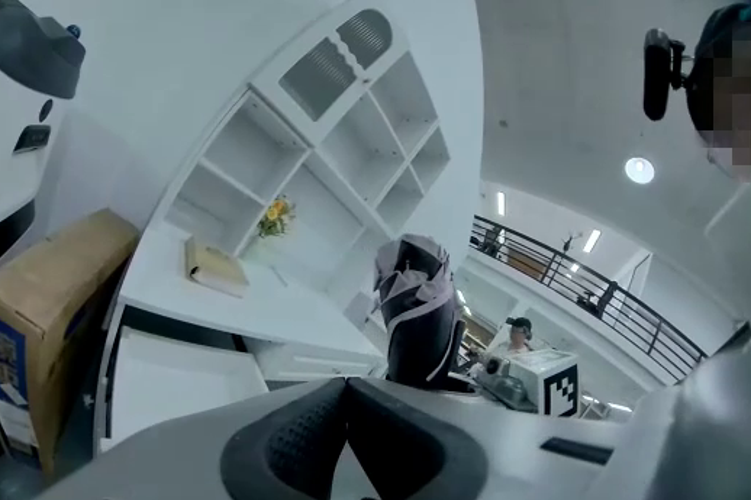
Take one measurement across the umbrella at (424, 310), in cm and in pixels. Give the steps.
Physical size ≈ 7.9 cm
Endpoints: (382, 317), (458, 306)
Apparent size = √((458 − 382)² + (317 − 306)²) = 77 px
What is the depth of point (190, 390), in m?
0.435
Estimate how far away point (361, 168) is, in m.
1.194
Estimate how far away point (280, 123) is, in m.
0.635
